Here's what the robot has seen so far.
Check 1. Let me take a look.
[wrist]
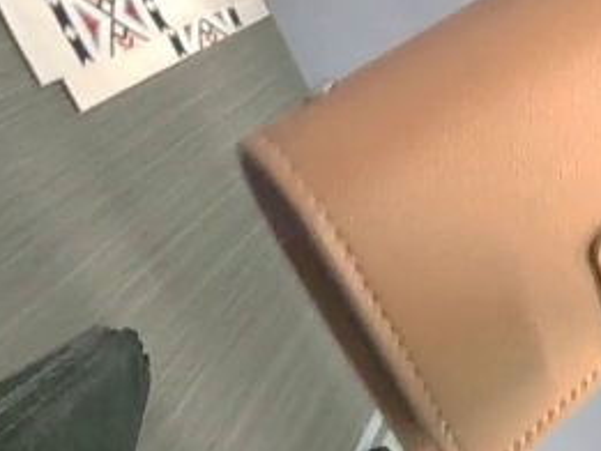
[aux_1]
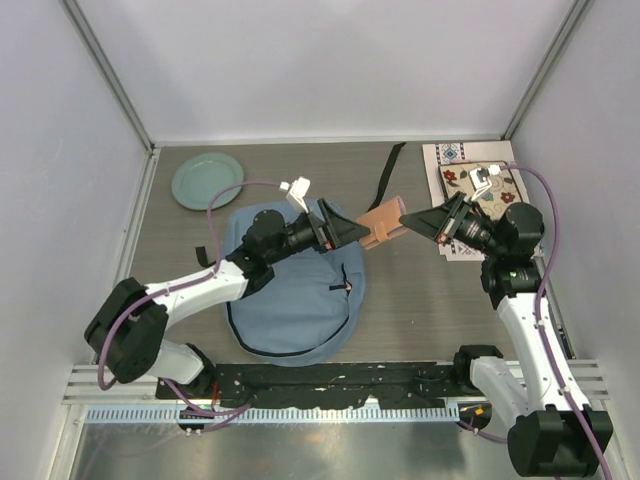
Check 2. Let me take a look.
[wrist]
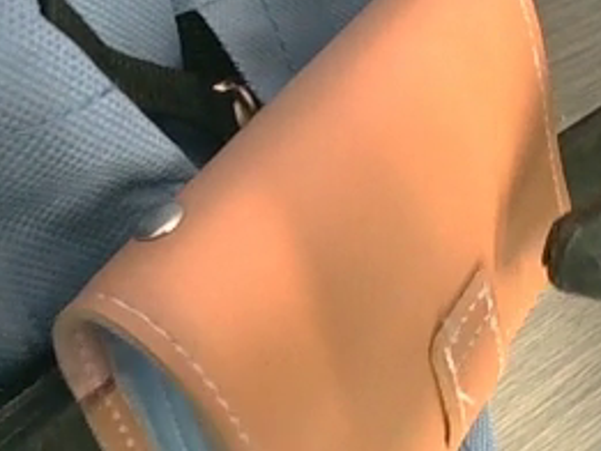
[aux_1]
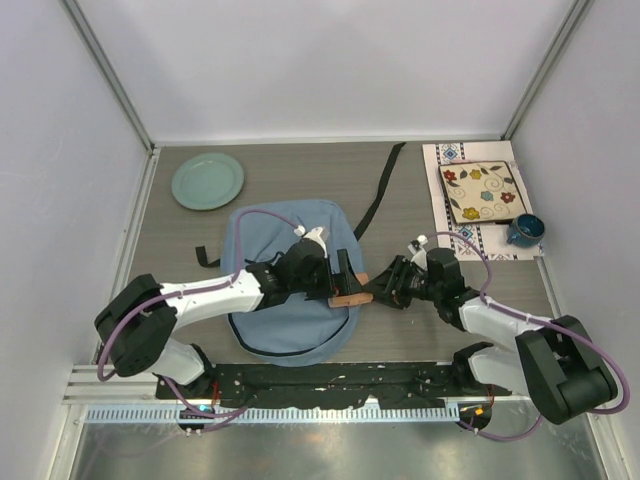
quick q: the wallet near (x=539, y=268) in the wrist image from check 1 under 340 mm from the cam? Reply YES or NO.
YES
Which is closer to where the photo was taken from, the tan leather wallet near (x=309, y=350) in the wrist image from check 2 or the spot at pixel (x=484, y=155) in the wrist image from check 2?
the tan leather wallet near (x=309, y=350) in the wrist image from check 2
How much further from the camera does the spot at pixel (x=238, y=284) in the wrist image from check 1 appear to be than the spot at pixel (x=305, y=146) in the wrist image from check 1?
391 mm
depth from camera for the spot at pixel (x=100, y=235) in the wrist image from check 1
449 mm
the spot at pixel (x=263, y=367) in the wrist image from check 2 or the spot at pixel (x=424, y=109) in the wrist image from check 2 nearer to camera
the spot at pixel (x=263, y=367) in the wrist image from check 2
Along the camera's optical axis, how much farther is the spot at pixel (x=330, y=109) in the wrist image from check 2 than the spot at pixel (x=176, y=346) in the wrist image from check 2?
22 mm
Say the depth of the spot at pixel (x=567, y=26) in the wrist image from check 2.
261 mm
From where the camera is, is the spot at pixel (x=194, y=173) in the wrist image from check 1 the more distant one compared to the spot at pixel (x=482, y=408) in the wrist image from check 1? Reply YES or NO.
YES
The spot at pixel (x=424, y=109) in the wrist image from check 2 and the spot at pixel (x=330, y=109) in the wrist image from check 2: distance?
19 mm
